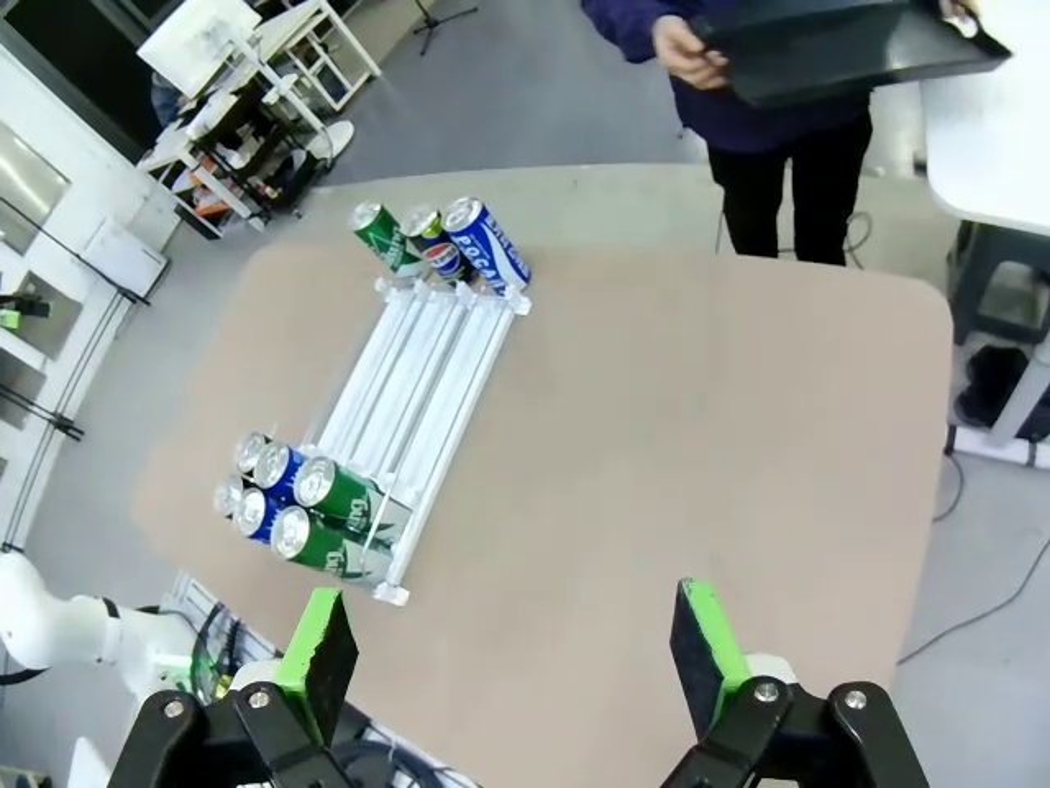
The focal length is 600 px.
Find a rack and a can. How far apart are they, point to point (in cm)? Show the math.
Rack: at (396, 422), depth ≈ 71.2 cm
Can: at (471, 229), depth ≈ 62.8 cm
Offset across the image ≈ 23.4 cm
Depth offset = 71.2 - 62.8 = 8.4 cm
Straight-line distance = √(offset across the image² + depth offset²) = √(23.4² + 8.4²) = 24.9 cm
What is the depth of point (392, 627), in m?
0.597
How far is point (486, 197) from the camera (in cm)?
227.9
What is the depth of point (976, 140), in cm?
53.7
